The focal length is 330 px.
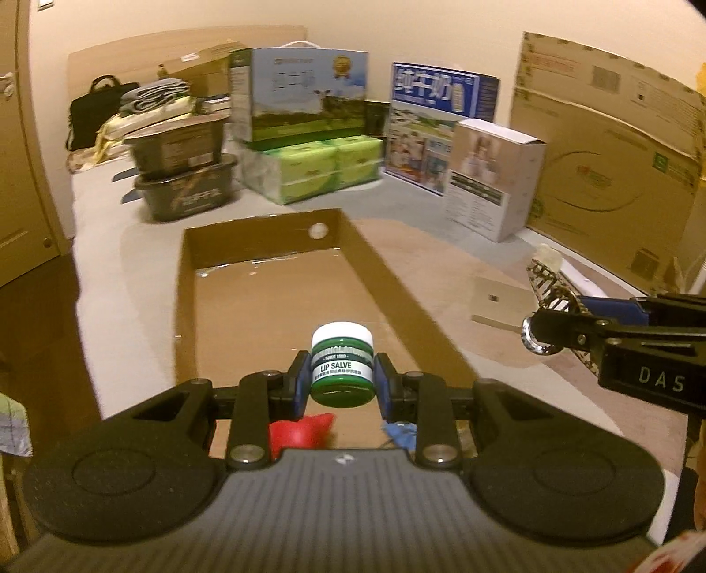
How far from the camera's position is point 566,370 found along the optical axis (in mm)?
306

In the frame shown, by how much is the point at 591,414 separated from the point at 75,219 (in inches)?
38.90

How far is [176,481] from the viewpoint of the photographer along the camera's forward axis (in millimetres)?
47

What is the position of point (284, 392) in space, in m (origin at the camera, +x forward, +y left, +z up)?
(0.104, 0.020, -0.038)

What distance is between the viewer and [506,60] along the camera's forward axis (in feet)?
2.965

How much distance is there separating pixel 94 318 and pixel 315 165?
0.458m

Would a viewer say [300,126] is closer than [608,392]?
No

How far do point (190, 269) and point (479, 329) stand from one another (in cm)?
35.3

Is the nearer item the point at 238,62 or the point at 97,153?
the point at 238,62

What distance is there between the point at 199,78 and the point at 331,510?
1480 millimetres

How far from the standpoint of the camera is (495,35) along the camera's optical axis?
882 millimetres

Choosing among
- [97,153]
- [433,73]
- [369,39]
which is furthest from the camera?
[369,39]

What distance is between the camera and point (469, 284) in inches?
16.84

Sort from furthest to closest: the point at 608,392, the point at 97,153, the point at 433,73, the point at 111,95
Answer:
the point at 111,95 > the point at 97,153 > the point at 433,73 > the point at 608,392

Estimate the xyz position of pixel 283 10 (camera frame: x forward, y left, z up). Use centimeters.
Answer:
(138.0, 34.7, 152.4)

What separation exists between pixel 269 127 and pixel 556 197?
0.560 meters

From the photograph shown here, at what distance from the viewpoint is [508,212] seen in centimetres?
50.1

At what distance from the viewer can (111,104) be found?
0.986 m

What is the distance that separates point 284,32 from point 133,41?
86.4 centimetres

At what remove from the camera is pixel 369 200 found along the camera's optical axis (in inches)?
24.72

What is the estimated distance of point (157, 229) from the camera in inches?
20.24

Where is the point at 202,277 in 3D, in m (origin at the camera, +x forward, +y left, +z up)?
(0.399, 0.184, 0.001)

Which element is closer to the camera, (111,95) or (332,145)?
(332,145)
